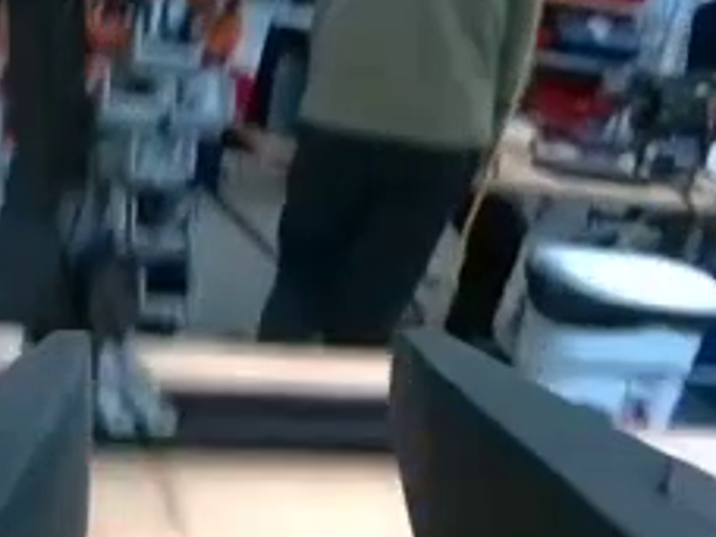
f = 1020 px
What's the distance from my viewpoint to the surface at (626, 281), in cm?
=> about 253.6 centimetres
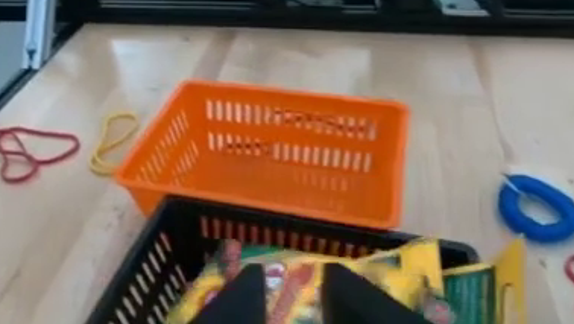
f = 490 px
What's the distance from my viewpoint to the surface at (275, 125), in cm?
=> about 34.5 centimetres
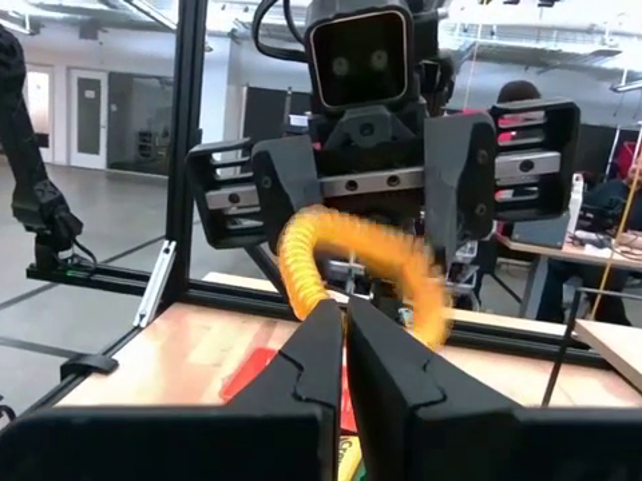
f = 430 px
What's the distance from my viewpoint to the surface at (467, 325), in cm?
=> about 76.4 centimetres
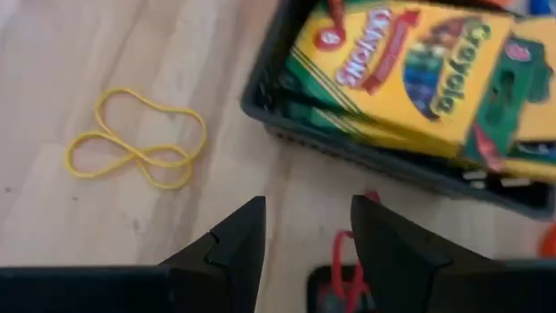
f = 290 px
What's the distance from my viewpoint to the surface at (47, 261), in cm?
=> about 14.6 centimetres
